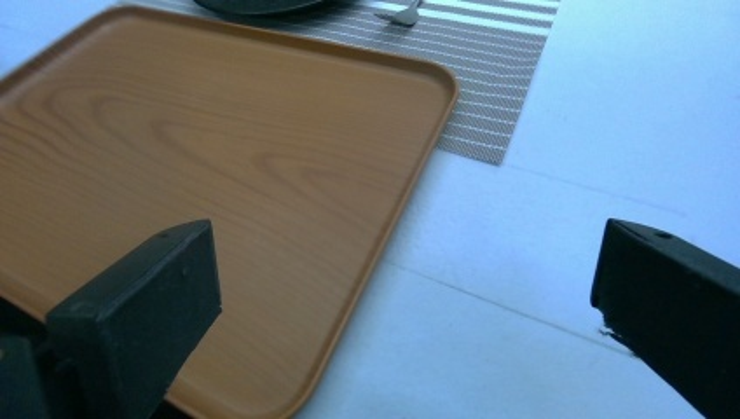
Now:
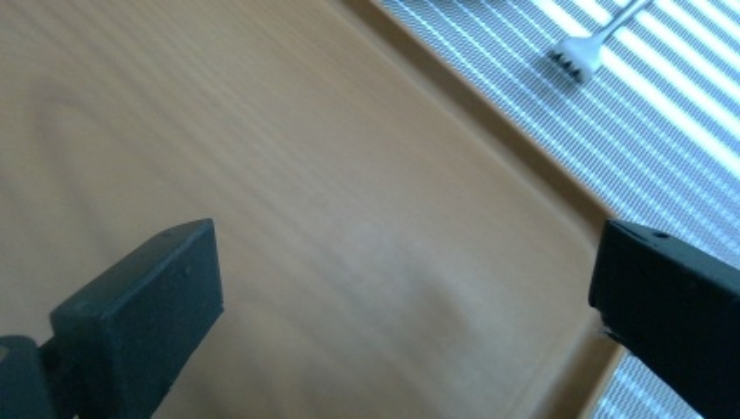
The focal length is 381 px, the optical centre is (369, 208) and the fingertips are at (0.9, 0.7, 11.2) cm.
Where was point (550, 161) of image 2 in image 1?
[402, 57]
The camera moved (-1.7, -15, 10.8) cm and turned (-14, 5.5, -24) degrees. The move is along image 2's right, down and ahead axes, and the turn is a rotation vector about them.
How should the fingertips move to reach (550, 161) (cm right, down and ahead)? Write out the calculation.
Same point in image 1: (402, 57)
Lens distortion: small
Corrected for the turn = (402, 57) rotated by (14, -5.5, 24) degrees = (455, -36)
Parallax in y = -36 - 161 = -197 px
Pixels from centre = -36 - 208 = -244 px
Depth = (focal length * move down - pixels from centre * move ahead) / parallax = (381 * (-15) - (-244) * 10.8) / (-197) = (-5715 - (-2635.2)) / (-197) = -3079.8 / (-197) = 15.6 cm
Right of the camera = (x - centre x) * depth / focal length = (550 - 369) * 15.6 / 381 = 7.4 cm
Down from the camera = (y - centre y) * depth / focal length = (161 - 208) * 15.6 / 381 = -1.9 cm
Offset = (right, down, depth) - fingertips = (7.4, -1.9, 15.6) - (0.9, 0.7, 11.2) = (6.5, -2.6, 4.4) cm
Would the fingertips close on that exact spot? no
